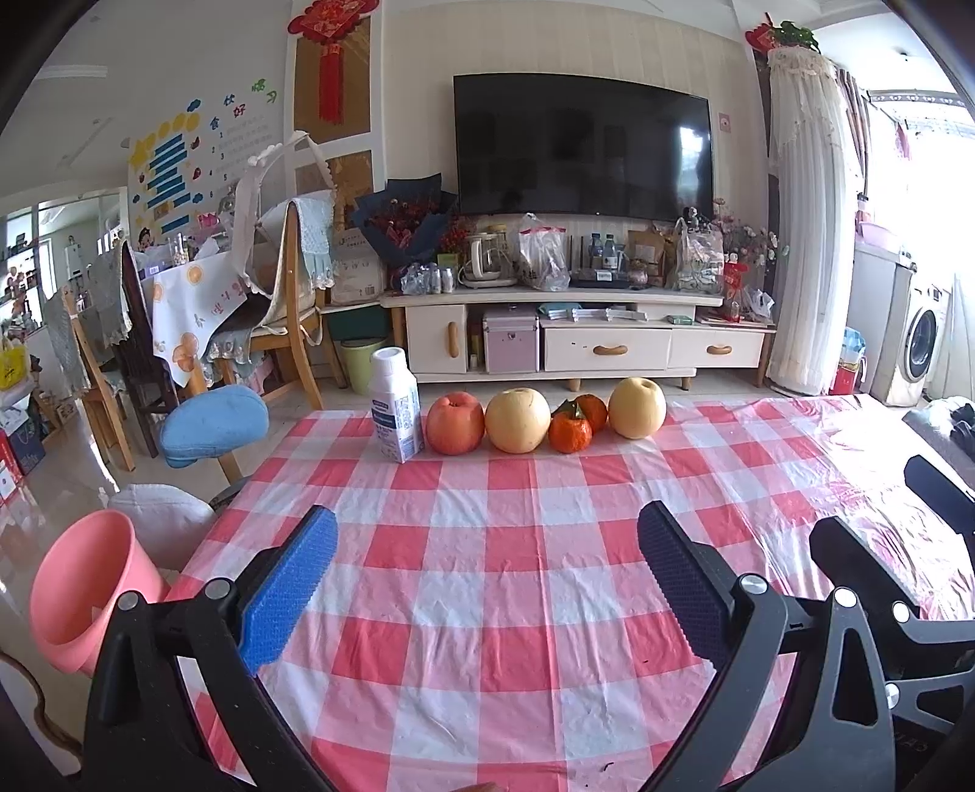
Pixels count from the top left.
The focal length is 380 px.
Q: Is the red apple narrow enough to go between the gripper's fingers at their full opening of 20 centimetres? Return JSON.
A: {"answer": true}
Q: the spot where the white bottle at <397, 404> is: what camera-relative move (left/right, up/down, forward/back) gets the red apple at <454, 422> there? (in centimetres) Count right and down and forward as positive. Return JSON.
A: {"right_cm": -6.4, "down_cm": -2.1, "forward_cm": -2.2}
